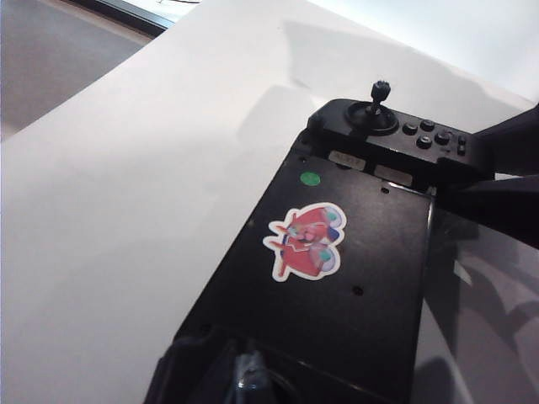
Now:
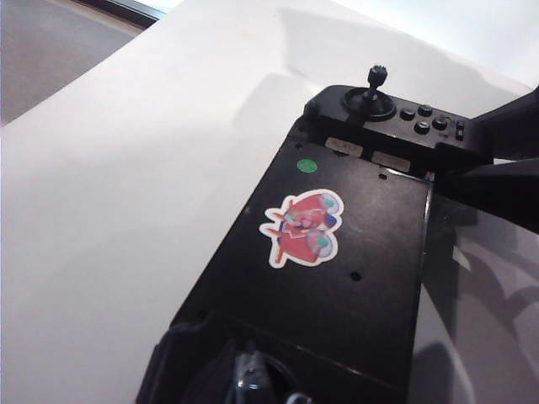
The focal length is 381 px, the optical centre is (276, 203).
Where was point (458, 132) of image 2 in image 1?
[460, 147]
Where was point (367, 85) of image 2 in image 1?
[370, 99]
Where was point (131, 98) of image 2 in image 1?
[137, 109]
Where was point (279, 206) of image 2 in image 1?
[282, 219]
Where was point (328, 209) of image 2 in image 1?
[331, 223]
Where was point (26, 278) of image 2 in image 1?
[31, 288]
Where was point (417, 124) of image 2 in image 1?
[419, 139]
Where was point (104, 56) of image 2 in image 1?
[108, 63]
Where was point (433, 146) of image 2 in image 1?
[435, 161]
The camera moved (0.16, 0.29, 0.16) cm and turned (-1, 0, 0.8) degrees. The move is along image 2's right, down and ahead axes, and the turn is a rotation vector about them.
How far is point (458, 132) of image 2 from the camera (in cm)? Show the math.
Same point in image 1: (460, 147)
Lens distortion: small
With the camera's turn undone = (460, 147) rotated by (1, 0, -0.8) degrees = (460, 138)
Parallax in y = 138 - 132 = 6 px, too small to triangulate
Estimated depth ≈ 20.8 cm
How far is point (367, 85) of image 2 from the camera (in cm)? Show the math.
Same point in image 1: (370, 99)
Lens distortion: small
With the camera's turn undone = (370, 99) rotated by (1, 0, -0.8) degrees = (369, 91)
Parallax in y = 91 - 85 = 6 px, too small to triangulate
Estimated depth ≈ 31.7 cm
